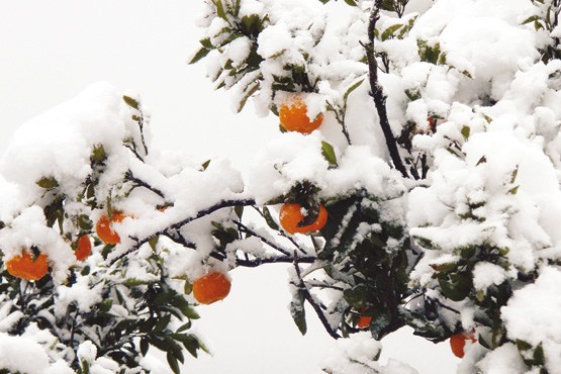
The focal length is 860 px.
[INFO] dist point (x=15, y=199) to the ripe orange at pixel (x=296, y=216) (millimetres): 414
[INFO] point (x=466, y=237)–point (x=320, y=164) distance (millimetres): 250
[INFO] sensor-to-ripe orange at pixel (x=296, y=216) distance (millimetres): 1198
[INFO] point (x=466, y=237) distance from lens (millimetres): 1039
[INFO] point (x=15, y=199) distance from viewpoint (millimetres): 1253
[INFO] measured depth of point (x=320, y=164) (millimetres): 1199
